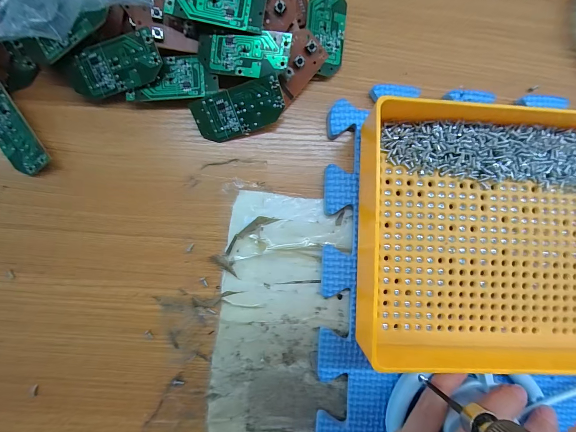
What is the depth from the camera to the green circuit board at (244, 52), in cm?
17.7
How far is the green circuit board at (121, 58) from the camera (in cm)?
17.6
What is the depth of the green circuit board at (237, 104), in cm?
18.2
